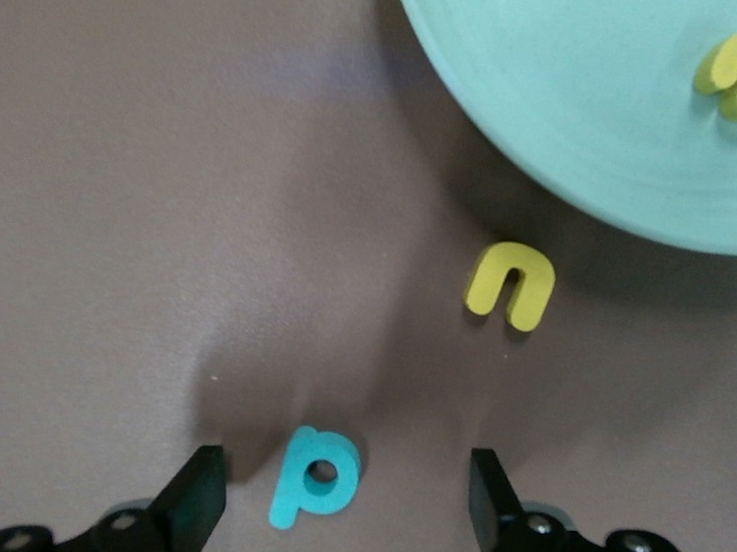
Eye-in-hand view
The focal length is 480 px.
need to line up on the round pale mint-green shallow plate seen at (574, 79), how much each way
Right 2.6 inches, up 4.9 inches
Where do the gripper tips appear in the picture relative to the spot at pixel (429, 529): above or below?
Above
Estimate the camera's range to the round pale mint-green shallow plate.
5.4 inches
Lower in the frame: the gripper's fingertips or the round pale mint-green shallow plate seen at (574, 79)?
The gripper's fingertips
